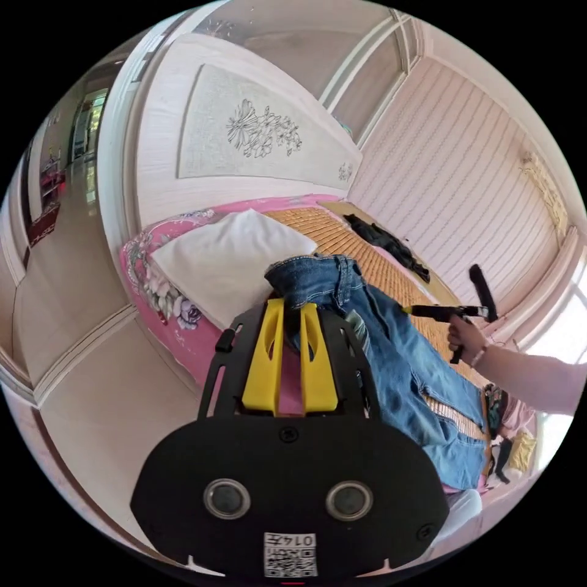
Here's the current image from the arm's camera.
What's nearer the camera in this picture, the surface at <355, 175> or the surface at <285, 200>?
surface at <285, 200>
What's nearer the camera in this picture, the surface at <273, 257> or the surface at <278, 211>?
surface at <273, 257>
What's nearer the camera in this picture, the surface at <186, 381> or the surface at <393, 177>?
surface at <186, 381>
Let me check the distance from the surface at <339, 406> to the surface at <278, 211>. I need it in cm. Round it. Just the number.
84
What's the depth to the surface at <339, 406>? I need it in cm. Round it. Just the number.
6
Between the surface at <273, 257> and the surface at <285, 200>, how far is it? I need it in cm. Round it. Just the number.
65
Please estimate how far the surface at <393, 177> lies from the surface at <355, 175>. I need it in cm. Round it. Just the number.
47
